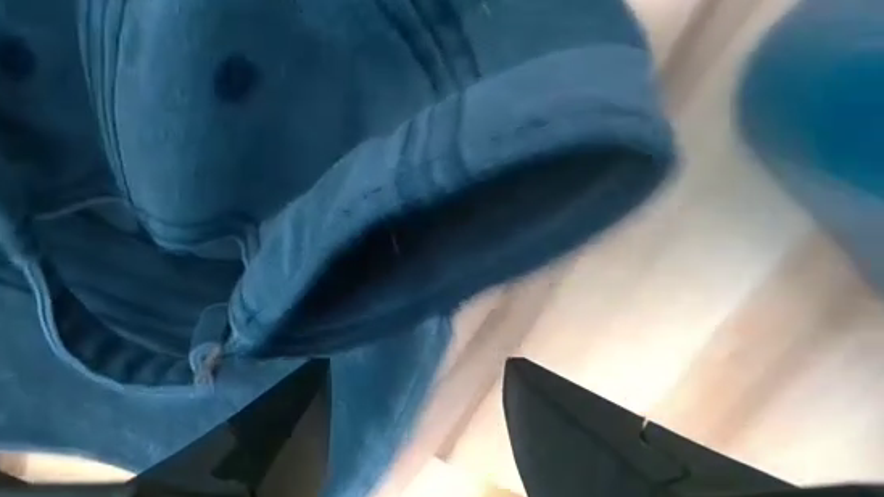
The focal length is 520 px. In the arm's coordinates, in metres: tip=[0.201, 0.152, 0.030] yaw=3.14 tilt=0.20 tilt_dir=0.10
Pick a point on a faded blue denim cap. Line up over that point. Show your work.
Faded blue denim cap: at (195, 192)
Spot straight below the gripper: (421, 385)
Error right in the image ≈ -0.055 m
Error up in the image ≈ 0.037 m
Image right, in the arm's axes = (cos(yaw), sin(yaw)) = (cos(3.14), sin(3.14)) = (-1.000, 0.002)
Image up, in the arm's axes = (-sin(yaw), cos(yaw)) = (-0.002, -1.000)
Move = error right × image right + error up × image up = -0.055 × (-1.000, 0.002) + 0.037 × (-0.002, -1.000) = (0.055, -0.037) m
Goal = tip + move = (0.201, 0.152) + (0.055, -0.037) = (0.256, 0.115) m
Distance to move = √(0.055² + (-0.037)²) = 0.066 m
Lined up to begin with (within 0.02 m)? 0.066 ≥ 0.02, so no
